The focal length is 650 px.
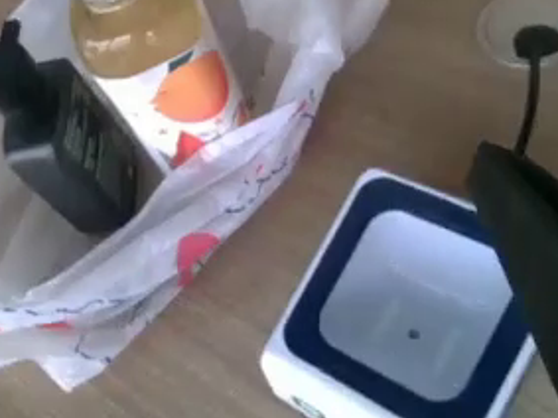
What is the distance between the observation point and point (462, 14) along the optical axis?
0.43m

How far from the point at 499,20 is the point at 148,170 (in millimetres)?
237

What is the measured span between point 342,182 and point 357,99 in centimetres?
6.1

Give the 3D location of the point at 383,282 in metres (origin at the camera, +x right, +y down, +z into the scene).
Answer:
(0.044, 0.032, 0.292)

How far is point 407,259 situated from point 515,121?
0.466 ft

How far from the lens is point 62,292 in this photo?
324 mm

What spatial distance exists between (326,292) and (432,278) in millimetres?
45

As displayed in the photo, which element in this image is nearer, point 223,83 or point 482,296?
point 482,296

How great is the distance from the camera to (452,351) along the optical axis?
0.908 feet

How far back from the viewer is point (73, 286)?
0.33 metres

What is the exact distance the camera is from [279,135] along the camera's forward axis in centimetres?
36.7

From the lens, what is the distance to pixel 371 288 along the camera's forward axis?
0.29 m

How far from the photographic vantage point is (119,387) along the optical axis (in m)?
0.36

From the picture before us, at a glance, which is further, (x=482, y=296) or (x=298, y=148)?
(x=298, y=148)

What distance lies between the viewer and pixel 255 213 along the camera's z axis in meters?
0.39

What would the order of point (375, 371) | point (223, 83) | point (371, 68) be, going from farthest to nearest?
point (371, 68)
point (223, 83)
point (375, 371)

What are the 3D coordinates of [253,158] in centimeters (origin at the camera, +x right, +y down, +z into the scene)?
(-1.5, -2.8, 36.7)

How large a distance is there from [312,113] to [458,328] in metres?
0.16

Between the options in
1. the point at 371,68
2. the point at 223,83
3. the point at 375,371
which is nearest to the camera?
the point at 375,371

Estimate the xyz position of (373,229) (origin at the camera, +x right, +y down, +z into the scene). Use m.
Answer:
(0.041, 0.009, 0.302)

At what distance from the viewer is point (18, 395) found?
0.36 m

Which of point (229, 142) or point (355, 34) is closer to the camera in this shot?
point (229, 142)

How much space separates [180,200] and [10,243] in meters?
0.14
